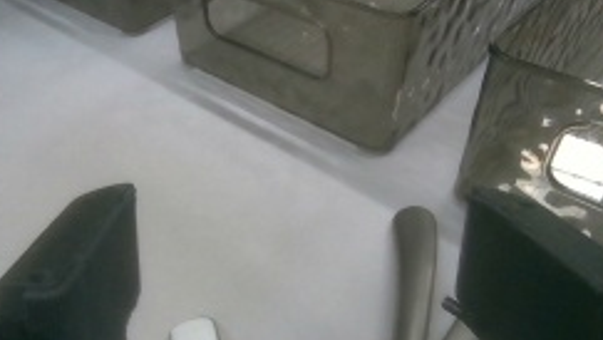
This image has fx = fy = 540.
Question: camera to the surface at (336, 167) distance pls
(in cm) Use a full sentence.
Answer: The estimated depth of the surface at (336, 167) from the camera is 27.2 cm.

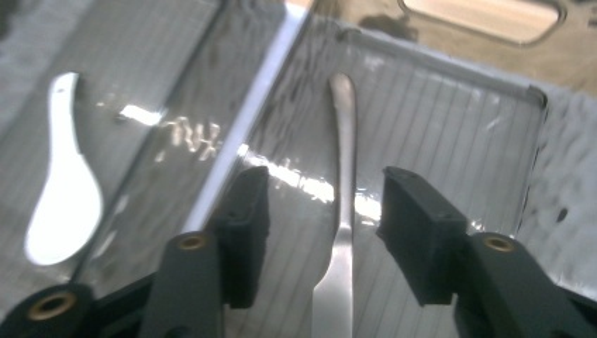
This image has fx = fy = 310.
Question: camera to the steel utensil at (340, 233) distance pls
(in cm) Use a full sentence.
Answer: The estimated depth of the steel utensil at (340, 233) from the camera is 18.8 cm.

